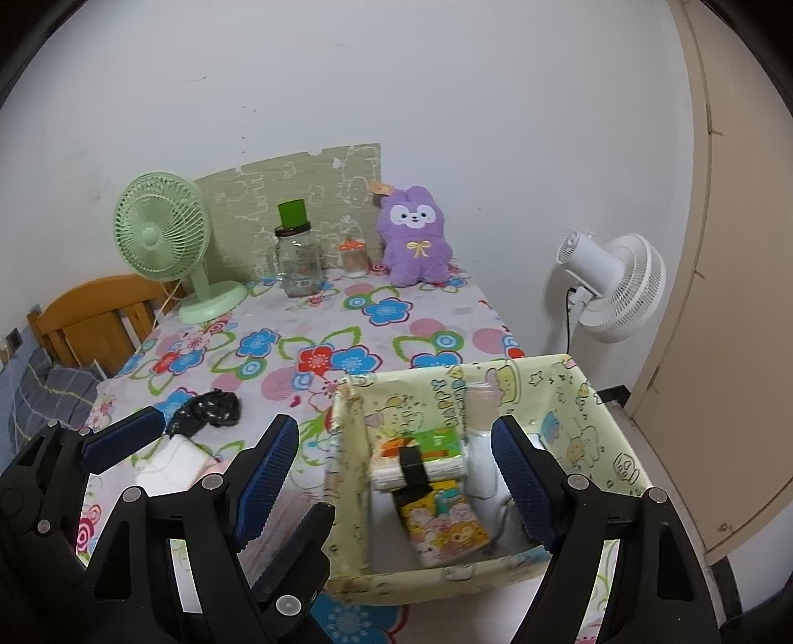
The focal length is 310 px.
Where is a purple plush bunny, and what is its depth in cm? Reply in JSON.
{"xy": [417, 238], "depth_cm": 55.8}
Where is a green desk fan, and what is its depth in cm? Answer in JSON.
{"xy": [164, 233], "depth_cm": 39.2}
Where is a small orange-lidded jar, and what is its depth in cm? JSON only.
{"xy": [353, 258], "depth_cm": 61.3}
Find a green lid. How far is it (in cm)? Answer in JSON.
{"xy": [292, 214], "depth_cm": 50.1}
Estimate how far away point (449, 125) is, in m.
0.537
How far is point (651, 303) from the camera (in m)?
0.473
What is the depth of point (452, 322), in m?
0.468
